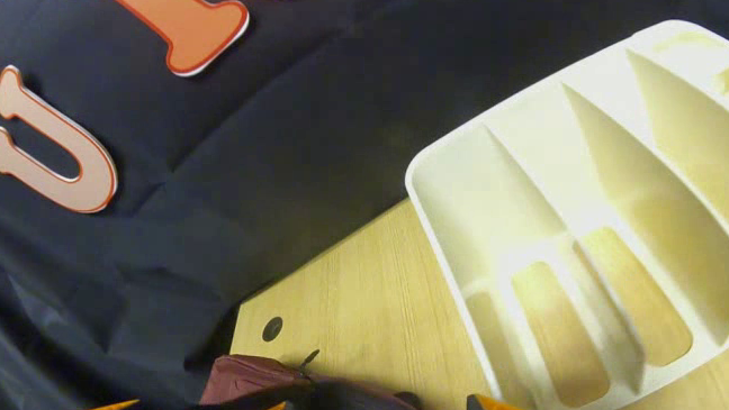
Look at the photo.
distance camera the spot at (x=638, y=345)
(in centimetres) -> The camera sees the spot at (x=638, y=345) at a depth of 22.2 cm.
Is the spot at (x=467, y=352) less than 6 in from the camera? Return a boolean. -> False
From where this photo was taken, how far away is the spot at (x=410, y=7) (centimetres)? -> The distance between the lens and the spot at (x=410, y=7) is 33.5 cm.
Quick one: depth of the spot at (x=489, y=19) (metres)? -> The z-distance from the camera to the spot at (x=489, y=19) is 0.351 m.
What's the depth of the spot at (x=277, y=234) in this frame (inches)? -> The spot at (x=277, y=234) sits 22.5 in from the camera.
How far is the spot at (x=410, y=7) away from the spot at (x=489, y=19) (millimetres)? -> The spot at (x=410, y=7) and the spot at (x=489, y=19) are 96 mm apart.
